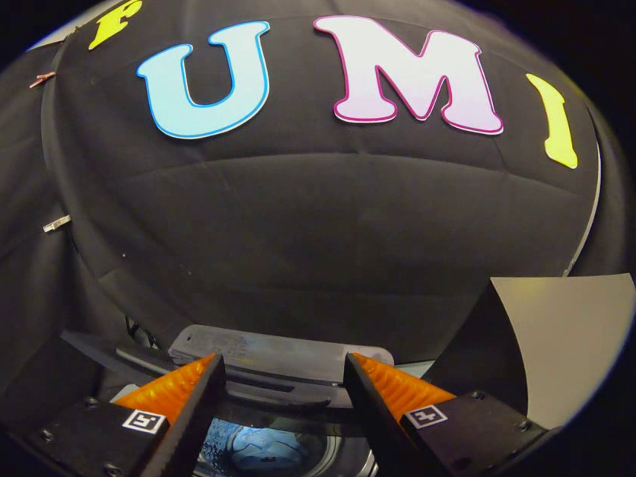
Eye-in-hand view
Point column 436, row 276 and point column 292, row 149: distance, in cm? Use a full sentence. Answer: As the crow flies, point column 436, row 276 to point column 292, row 149 is 45.8 centimeters.
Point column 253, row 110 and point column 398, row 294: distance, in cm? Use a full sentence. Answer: As the crow flies, point column 253, row 110 to point column 398, row 294 is 57.7 centimeters.
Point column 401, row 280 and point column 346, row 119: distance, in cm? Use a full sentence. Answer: As the crow flies, point column 401, row 280 to point column 346, row 119 is 42.3 centimeters.
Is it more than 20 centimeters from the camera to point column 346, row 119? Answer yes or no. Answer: yes
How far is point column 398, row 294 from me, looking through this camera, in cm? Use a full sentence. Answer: Point column 398, row 294 appears at a camera distance of 59.7 centimeters.
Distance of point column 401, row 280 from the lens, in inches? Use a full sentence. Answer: The distance from the camera to point column 401, row 280 is 22.5 inches.
